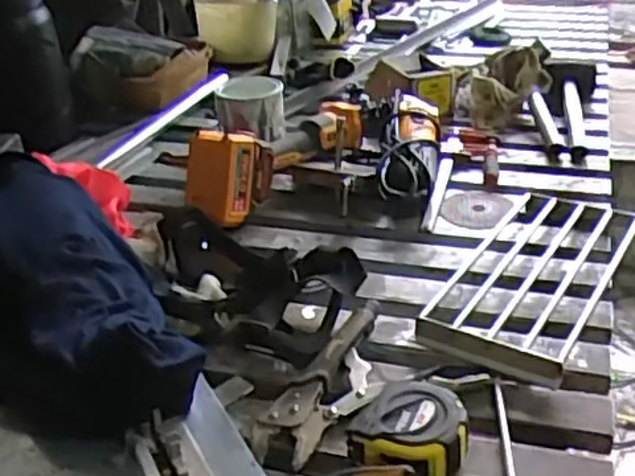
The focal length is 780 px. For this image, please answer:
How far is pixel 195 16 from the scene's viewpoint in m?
1.43

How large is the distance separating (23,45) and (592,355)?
903 millimetres

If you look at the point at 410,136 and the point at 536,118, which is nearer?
the point at 410,136

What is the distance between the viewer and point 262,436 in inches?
26.29

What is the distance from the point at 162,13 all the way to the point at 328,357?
0.92 metres

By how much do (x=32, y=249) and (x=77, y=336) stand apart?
0.12 metres

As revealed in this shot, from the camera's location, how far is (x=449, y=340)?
745mm

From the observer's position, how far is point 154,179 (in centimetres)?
112.6

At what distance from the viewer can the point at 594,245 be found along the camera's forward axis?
2.950 ft

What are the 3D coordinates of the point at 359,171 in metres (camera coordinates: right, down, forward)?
(0.057, -0.091, 1.059)

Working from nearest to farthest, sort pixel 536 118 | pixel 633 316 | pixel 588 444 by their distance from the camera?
pixel 588 444 < pixel 536 118 < pixel 633 316

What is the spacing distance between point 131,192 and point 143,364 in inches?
18.25

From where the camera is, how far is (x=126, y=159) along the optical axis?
1.19 m

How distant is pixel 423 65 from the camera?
51.09 inches

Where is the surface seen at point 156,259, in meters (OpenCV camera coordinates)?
(-0.187, 0.025, 0.921)

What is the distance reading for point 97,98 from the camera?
129.4 cm

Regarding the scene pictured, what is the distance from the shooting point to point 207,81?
135.3 centimetres

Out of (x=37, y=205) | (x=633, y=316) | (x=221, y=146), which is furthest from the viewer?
(x=633, y=316)

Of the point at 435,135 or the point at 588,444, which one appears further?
the point at 435,135

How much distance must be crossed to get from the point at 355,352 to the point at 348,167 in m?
0.38

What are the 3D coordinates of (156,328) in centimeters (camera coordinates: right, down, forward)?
(-14.5, 8.1, 71.5)

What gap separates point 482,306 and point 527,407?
0.15 m

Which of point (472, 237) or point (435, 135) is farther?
point (435, 135)
